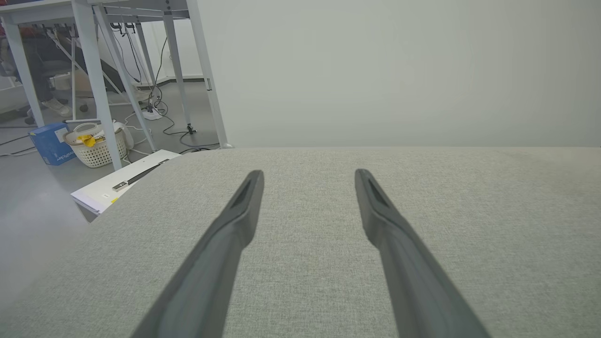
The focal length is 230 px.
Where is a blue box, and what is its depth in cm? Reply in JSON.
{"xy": [55, 150], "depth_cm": 107.0}
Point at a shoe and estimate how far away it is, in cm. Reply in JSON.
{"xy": [63, 109], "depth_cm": 168.0}
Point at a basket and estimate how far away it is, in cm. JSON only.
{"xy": [92, 155], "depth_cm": 101.1}
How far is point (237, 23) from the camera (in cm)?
54.2
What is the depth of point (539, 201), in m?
0.273
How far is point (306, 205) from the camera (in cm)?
28.6
